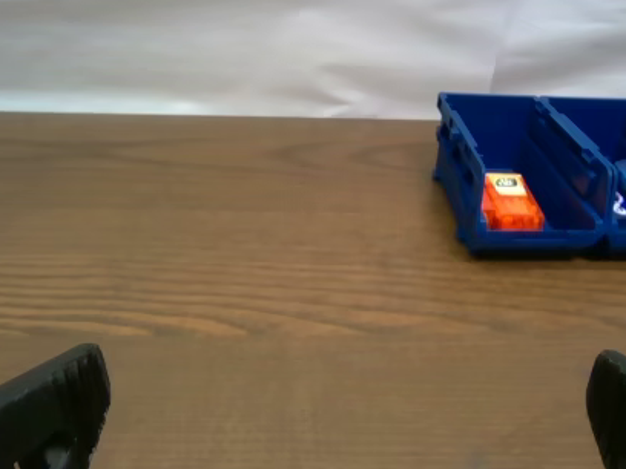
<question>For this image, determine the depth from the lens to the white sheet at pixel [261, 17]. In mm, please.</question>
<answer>Approximately 562 mm.</answer>
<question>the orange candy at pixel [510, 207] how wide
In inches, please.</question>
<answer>It measures about 1.7 in.</answer>
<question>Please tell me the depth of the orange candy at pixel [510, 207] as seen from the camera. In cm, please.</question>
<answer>Maybe 39.7 cm.</answer>
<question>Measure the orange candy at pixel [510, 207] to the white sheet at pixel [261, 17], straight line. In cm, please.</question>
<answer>Close to 34.9 cm.</answer>
